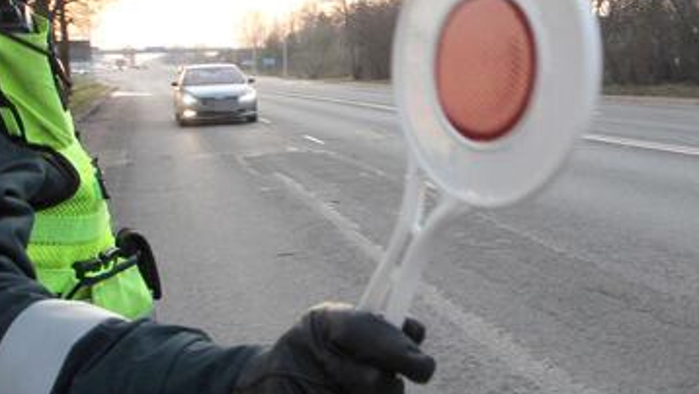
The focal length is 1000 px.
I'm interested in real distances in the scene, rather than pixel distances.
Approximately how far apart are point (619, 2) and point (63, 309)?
42.2 m

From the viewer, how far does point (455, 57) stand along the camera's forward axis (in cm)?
105

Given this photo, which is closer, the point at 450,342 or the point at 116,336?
the point at 116,336

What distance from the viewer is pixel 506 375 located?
4.77 m

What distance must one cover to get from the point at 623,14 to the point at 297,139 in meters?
24.6

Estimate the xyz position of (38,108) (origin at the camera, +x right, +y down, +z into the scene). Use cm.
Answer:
(-41, -12, 141)

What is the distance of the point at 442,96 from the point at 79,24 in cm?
4405

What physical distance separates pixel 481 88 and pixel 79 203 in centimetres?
70

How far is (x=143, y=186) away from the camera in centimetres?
1362

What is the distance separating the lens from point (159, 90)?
64629mm

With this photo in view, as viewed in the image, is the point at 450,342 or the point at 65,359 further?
the point at 450,342

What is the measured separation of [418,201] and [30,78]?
64cm

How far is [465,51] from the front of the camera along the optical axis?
3.39 ft

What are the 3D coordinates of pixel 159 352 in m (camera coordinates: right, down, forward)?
(-0.19, 0.16, 1.05)

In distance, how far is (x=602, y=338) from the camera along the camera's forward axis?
518 centimetres

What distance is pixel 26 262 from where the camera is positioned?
3.84 feet

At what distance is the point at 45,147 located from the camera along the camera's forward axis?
4.57 feet

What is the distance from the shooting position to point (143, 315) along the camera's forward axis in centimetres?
165

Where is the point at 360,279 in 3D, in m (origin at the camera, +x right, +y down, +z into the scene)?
(0.09, 0.60, 7.27)

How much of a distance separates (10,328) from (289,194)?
10901mm
